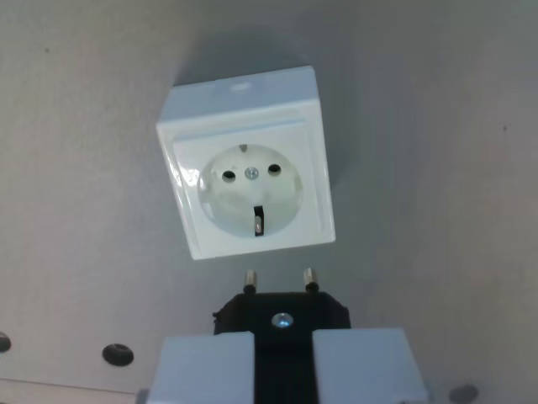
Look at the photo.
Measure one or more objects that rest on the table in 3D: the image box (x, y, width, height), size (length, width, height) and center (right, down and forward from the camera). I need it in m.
- white power socket: [157, 66, 178, 193], [0.060, 0.058, 0.052], [-0.007, -0.018, 0.214] m

